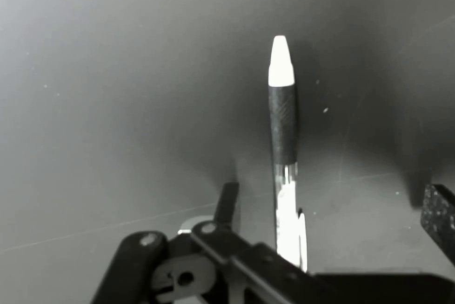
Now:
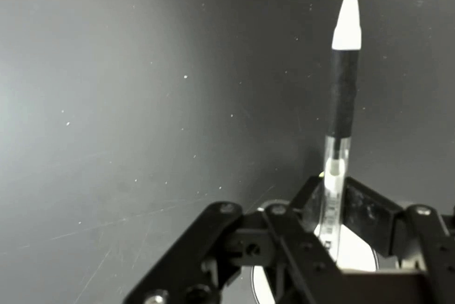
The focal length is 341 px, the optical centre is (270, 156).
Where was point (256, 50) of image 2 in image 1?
out of view
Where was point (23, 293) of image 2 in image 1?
out of view
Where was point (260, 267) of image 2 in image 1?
moved
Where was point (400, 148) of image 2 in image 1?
out of view
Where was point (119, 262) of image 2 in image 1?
out of view
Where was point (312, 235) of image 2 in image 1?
on the gripper
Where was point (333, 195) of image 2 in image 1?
moved
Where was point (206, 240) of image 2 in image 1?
on the gripper
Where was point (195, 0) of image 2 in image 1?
out of view
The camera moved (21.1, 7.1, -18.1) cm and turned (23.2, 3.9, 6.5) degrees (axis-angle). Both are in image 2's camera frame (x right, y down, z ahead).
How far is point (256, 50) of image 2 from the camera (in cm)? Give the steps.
Same point in image 1: out of view, so can't triangulate
Depth ≈ 34.5 cm
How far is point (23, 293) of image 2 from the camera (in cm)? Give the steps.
Same point in image 1: out of view, so can't triangulate
Depth ≈ 32.1 cm
